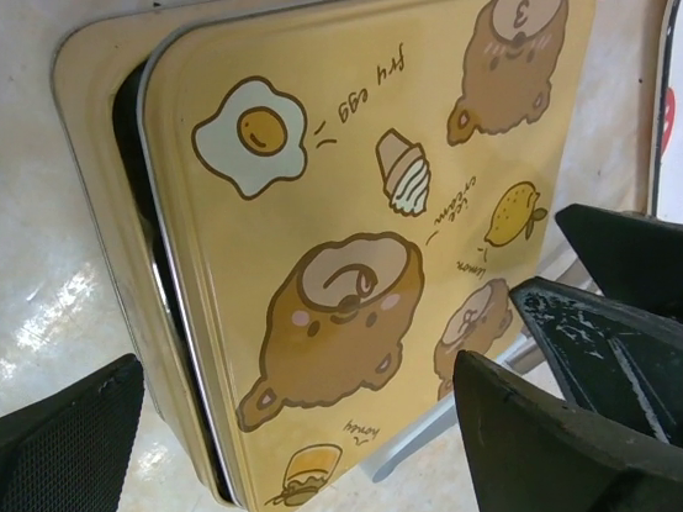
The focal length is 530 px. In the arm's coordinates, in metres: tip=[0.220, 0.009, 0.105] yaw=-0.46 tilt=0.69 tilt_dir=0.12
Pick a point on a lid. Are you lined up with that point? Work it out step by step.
Lid: at (353, 157)
Where the gripper would land, going straight down: (259, 330)
Offset right in the image ≈ 0.033 m
Offset up in the image ≈ 0.049 m
Image right, in the arm's axes = (cos(yaw), sin(yaw)) = (cos(-0.46), sin(-0.46)) = (0.896, -0.444)
Image up, in the arm's axes = (-sin(yaw), cos(yaw)) = (0.444, 0.896)
Move = offset right * image right + offset up * image up = 0.033 * (0.896, -0.444) + 0.049 * (0.444, 0.896) = (0.051, 0.029) m
Target = tip + move = (0.220, 0.009) + (0.051, 0.029) = (0.271, 0.038) m
Length of the move = sqrt(0.051^2 + 0.029^2) = 0.059 m
Lined up (within 0.02 m)? 0.059 >= 0.02, so no
